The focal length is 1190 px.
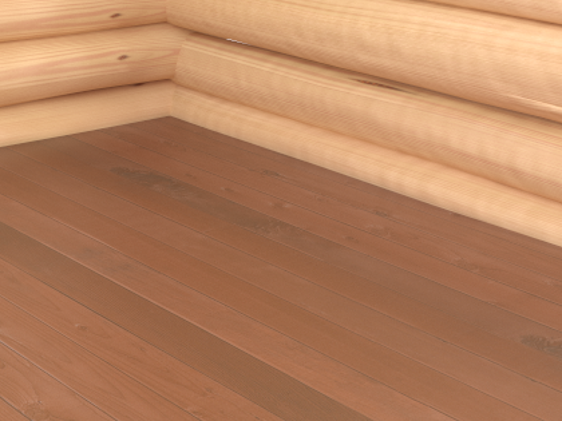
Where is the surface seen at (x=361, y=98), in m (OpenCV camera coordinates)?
(0.40, -0.55, 5.87)

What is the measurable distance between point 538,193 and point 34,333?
2258mm

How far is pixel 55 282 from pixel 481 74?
6.61 ft

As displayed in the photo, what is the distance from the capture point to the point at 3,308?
4370 millimetres

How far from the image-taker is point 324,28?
590cm

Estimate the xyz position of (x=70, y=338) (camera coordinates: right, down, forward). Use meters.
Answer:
(-0.73, 0.44, 4.11)

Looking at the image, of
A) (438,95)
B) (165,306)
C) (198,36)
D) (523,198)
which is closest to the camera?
(165,306)

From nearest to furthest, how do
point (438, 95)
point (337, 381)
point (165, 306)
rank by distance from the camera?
1. point (337, 381)
2. point (165, 306)
3. point (438, 95)

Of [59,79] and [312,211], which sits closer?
[312,211]

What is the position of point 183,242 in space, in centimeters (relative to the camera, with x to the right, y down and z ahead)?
(-41, 14, 502)

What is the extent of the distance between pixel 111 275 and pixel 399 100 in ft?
5.86

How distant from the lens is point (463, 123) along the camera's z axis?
5.39m

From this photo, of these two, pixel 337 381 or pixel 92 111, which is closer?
pixel 337 381

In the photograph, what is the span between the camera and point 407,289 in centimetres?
453

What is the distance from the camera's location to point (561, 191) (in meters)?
4.97

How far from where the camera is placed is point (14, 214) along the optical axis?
5370 mm

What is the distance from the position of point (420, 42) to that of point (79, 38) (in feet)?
7.00

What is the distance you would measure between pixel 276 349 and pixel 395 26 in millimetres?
2079

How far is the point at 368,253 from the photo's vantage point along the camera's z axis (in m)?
4.90

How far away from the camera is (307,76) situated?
6203mm

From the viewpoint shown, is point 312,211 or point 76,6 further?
point 76,6

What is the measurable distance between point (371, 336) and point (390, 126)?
1815 millimetres

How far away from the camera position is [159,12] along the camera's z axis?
6.90 metres
